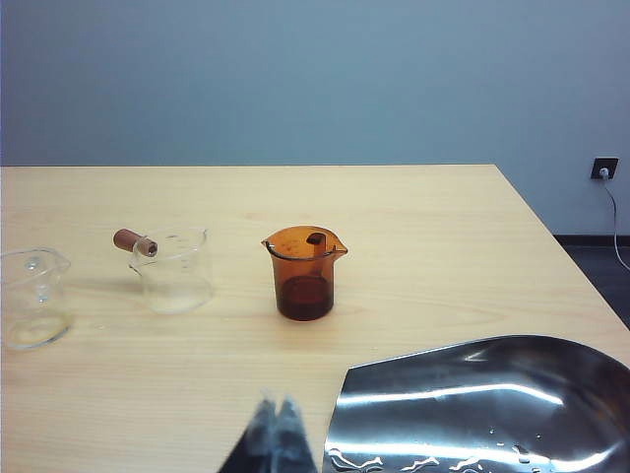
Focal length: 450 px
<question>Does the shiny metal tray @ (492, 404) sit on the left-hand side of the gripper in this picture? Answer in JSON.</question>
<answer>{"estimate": false}</answer>
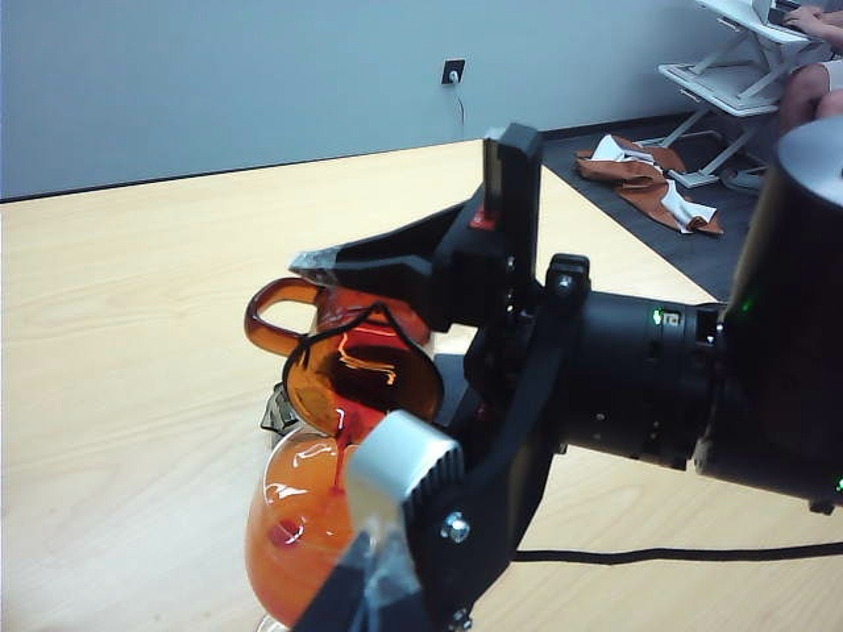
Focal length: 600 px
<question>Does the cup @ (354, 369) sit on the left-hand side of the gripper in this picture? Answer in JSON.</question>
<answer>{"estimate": true}</answer>
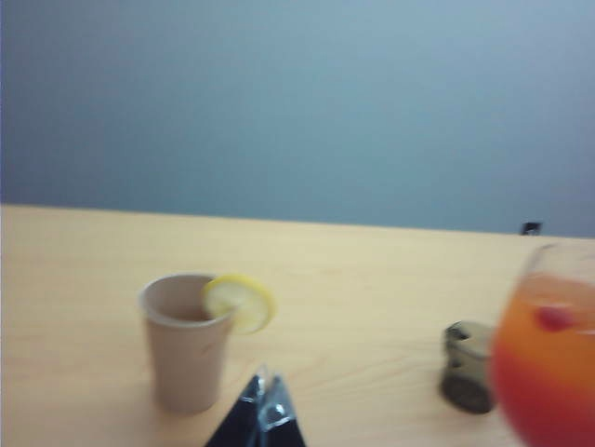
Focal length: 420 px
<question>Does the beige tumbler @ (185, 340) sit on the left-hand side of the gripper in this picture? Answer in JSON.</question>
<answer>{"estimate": true}</answer>
